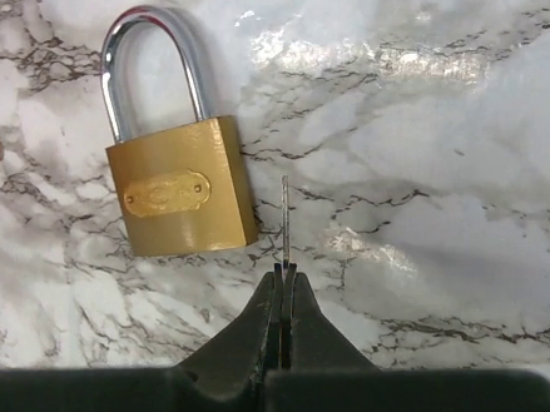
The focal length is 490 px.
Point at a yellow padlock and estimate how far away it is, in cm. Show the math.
Pixel: (181, 179)
Opposite edges: (143, 6), (195, 251)
Span in pixels = sqrt((195 - 143)**2 + (251 - 6)**2) = 250 px
True span ~ 9.9 cm
Depth = focal length * true span / span in pixels = 490 * 9.9 / 250 = 19.4 cm
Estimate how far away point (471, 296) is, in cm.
16.4
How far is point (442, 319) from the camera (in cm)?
17.1
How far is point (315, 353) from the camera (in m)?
0.09
